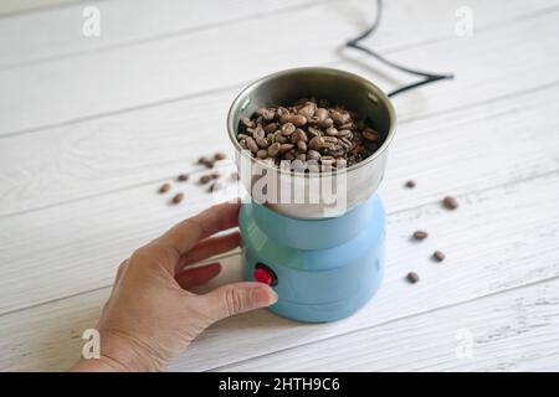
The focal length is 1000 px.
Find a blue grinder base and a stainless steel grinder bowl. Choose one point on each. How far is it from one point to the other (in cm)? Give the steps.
Blue grinder base: at (316, 259), depth ≈ 64.8 cm
Stainless steel grinder bowl: at (317, 89), depth ≈ 66.2 cm
Difference across the image ≈ 11.2 cm
Depth difference = 66.2 − 64.8 = 1.4 cm
Straight-line distance = √(difference across the image² + depth difference²) = √(11.2² + 1.4²) = 11.3 cm
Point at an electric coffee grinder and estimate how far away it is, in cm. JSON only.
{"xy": [314, 228], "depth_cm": 63.3}
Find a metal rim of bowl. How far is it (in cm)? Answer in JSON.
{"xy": [308, 70], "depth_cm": 65.4}
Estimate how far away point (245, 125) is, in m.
0.637
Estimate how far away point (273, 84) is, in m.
0.653
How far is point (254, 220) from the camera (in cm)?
67.2
